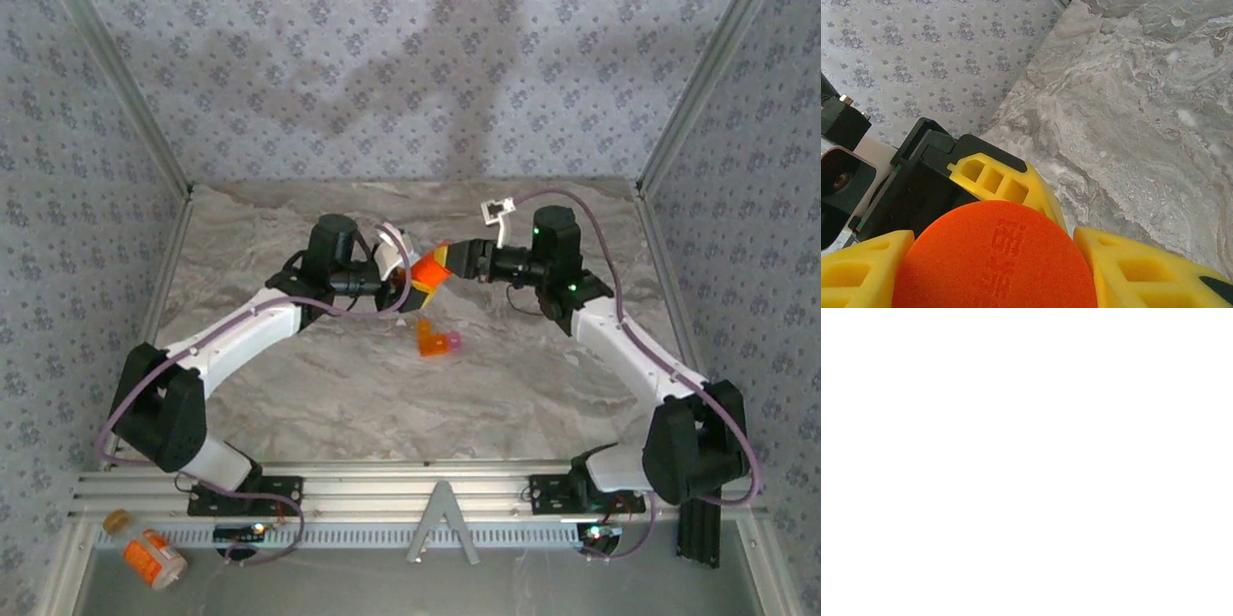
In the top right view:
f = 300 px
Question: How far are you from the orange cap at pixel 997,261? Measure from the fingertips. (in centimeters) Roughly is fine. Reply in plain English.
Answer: That's about 2 cm.

